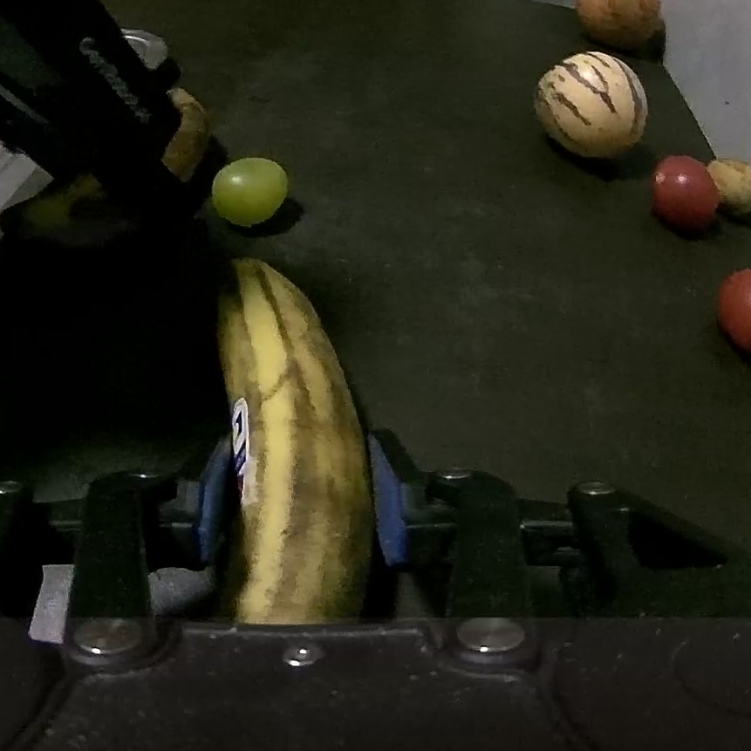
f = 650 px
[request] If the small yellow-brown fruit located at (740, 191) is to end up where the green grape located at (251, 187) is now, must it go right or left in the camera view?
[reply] left
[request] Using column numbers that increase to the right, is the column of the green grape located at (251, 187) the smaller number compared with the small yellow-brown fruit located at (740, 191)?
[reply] yes
